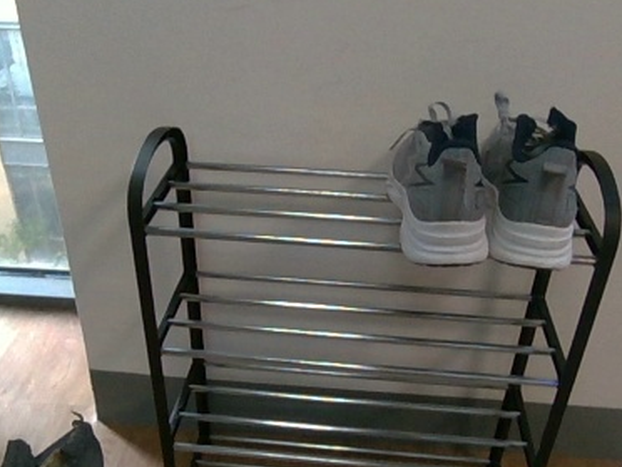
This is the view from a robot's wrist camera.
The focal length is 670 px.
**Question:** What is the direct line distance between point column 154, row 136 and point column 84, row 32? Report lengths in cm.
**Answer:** Looks like 16.2cm.

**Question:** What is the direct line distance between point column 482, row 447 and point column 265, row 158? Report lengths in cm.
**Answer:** Looks like 57.6cm.

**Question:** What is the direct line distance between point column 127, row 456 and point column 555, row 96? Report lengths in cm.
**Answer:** Looks like 78.4cm.

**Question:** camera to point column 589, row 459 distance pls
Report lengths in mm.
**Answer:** Its depth is about 1018mm.

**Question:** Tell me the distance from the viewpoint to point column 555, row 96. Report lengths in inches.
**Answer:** Its depth is about 29.3in.

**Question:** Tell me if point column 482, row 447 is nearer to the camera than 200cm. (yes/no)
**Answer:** yes

